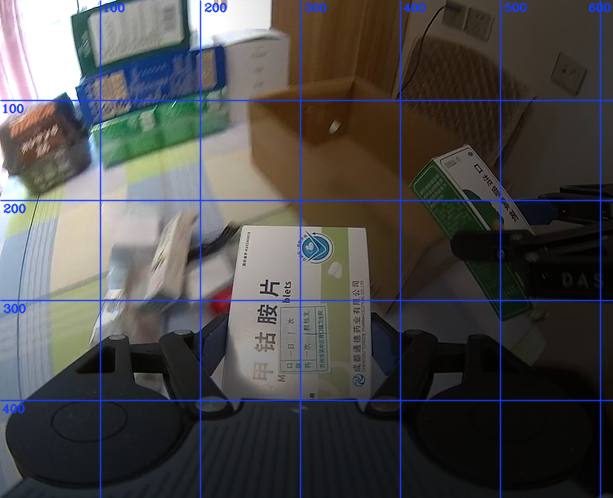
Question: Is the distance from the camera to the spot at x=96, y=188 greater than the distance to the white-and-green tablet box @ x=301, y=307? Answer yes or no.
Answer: yes

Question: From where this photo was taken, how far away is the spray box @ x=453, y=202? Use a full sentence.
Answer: Measured from the camera, the spray box @ x=453, y=202 is 7 inches away.

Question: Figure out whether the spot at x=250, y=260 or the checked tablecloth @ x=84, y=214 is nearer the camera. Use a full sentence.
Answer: Measured from the camera, the closer of the checked tablecloth @ x=84, y=214 and the spot at x=250, y=260 is the spot at x=250, y=260.

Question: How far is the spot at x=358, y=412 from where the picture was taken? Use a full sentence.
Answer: The spot at x=358, y=412 lies at roughly 2 inches from the camera.

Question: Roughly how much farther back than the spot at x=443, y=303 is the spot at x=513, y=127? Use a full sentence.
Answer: The depth of the spot at x=513, y=127 exceeds that of the spot at x=443, y=303 by 9 inches.

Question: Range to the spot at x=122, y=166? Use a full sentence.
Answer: As far as I can tell, the spot at x=122, y=166 is 19 inches from the camera.

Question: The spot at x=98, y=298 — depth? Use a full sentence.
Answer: Seen from the camera, the spot at x=98, y=298 lies at a depth of 13 inches.

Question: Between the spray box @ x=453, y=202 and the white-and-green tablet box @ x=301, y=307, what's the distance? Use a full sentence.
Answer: distance from the spray box @ x=453, y=202 to the white-and-green tablet box @ x=301, y=307 is roughly 5 inches

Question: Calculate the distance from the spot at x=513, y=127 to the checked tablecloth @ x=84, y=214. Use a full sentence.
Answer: The estimated distance from the checked tablecloth @ x=84, y=214 to the spot at x=513, y=127 is 37 inches.

